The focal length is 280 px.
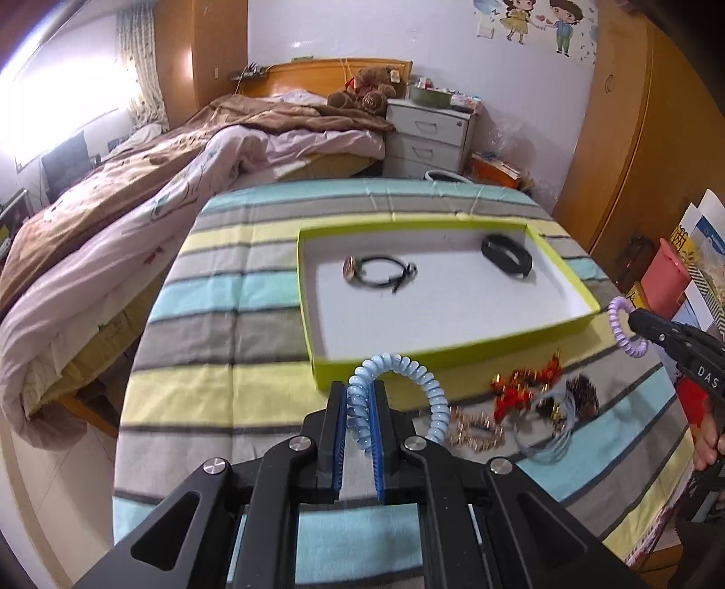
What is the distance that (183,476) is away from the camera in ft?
0.418

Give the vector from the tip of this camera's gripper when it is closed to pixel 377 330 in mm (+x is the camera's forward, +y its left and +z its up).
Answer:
(85, -14, 25)

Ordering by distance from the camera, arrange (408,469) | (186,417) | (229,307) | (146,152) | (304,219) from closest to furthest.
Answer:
(408,469), (186,417), (229,307), (304,219), (146,152)

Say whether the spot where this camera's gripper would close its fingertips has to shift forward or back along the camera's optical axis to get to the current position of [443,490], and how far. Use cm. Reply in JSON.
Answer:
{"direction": "back", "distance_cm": 7.5}

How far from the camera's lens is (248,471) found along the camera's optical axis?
0.067 meters

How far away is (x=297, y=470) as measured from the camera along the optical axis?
6.7cm

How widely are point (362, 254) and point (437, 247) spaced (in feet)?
0.287

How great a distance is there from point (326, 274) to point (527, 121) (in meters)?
1.677

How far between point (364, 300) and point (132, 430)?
0.218 m

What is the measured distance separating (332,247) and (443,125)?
3.795 ft

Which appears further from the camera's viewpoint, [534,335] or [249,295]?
[249,295]

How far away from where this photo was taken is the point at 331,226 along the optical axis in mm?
258

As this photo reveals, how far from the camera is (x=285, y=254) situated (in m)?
0.276

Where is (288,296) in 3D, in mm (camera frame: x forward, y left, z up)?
(236, 61, 18)

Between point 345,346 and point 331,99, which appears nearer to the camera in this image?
point 345,346

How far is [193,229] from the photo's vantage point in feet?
1.031

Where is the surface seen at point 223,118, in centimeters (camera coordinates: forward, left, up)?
(132.4, 90.2, 131.7)

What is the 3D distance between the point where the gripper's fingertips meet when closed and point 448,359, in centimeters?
8.1

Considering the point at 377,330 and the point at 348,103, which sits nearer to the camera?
the point at 377,330

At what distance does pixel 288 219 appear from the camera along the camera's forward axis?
32.5 centimetres

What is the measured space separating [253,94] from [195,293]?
234.2cm

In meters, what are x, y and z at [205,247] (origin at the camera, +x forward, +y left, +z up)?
(0.282, 0.180, 0.081)

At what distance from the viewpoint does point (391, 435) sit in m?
0.080

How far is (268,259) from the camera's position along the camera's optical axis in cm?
27.0

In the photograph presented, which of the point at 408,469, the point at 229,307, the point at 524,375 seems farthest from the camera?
the point at 229,307

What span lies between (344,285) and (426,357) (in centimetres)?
10.9

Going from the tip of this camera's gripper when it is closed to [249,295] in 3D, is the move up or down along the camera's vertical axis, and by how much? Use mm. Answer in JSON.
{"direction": "up", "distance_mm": 54}
